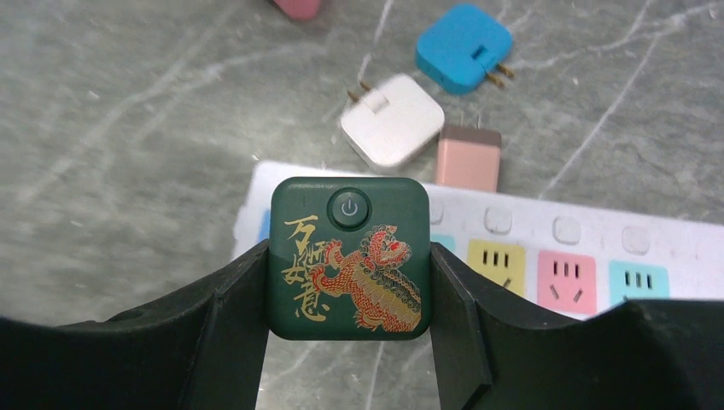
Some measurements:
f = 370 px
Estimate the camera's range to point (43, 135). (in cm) Somewhere near 27.9 centimeters.
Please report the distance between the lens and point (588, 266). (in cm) Around 21.8 centimeters.
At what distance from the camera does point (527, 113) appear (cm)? About 28.1 centimeters.
